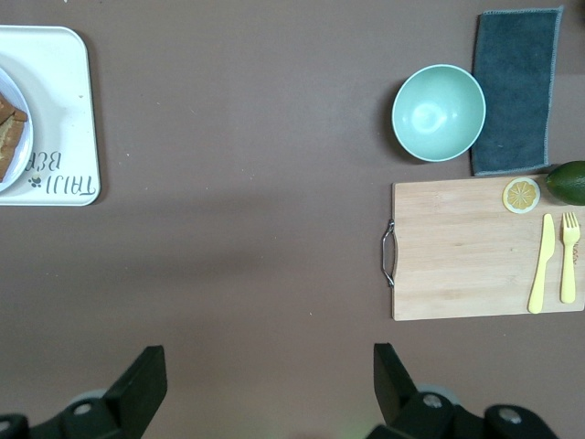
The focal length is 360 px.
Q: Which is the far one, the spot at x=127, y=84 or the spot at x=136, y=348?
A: Farther: the spot at x=136, y=348
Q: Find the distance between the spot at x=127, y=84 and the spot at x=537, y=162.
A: Approximately 65.3 cm.
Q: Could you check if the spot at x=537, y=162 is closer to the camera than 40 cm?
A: No
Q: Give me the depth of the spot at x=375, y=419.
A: 65.0 cm, roughly.
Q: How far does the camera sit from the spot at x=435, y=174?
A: Looks like 56.3 cm.
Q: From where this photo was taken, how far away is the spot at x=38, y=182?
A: I'd say 56.6 cm.
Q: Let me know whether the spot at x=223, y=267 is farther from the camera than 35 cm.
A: Yes
